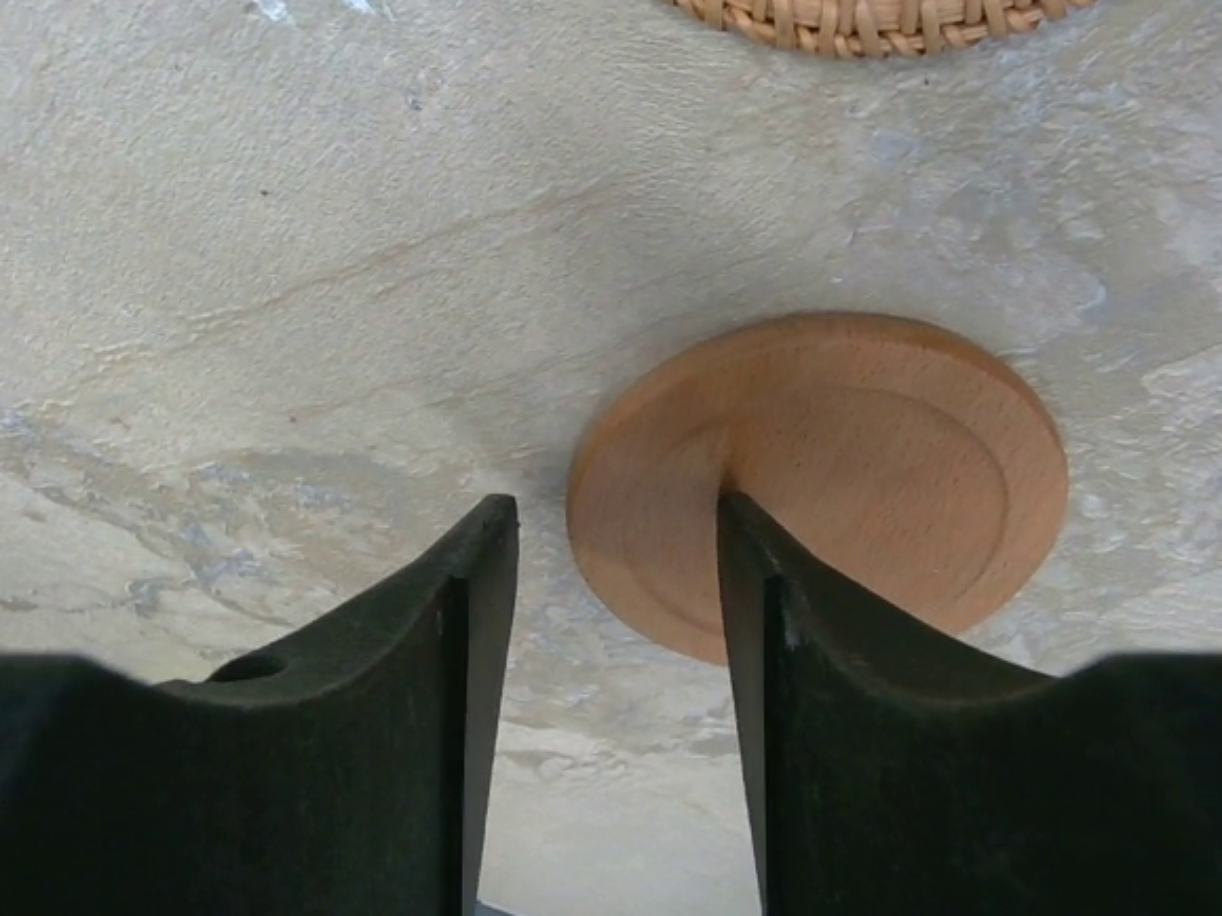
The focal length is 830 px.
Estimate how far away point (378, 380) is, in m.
0.14
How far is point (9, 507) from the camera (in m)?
0.17
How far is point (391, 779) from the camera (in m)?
0.07
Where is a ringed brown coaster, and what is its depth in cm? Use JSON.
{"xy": [887, 440], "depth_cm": 14.0}
